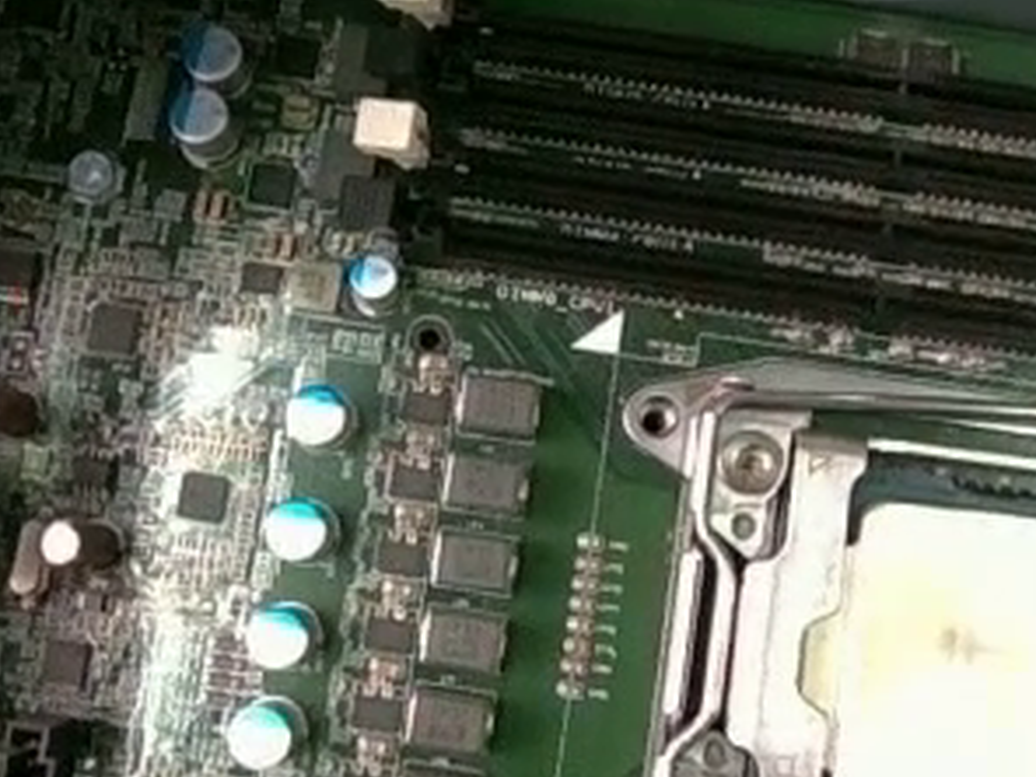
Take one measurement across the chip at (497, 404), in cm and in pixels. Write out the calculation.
Actual size: about 1.1 cm
Edges: (456, 400), (540, 410)
Size in pixels = sqrt((540 - 456)^2 + (410 - 400)^2) = 85 px
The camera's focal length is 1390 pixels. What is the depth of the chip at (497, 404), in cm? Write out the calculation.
Distance from the camera = focal length * actual size / size in pixels = 1390 * 1.1 / 85 = 18.0 cm
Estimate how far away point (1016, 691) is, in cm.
17.6
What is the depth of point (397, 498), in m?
0.186
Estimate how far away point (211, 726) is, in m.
0.182
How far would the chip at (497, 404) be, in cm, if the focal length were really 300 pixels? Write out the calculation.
Distance from the camera = focal length * actual size / size in pixels = 300 * 1.1 / 85 = 3.9 cm
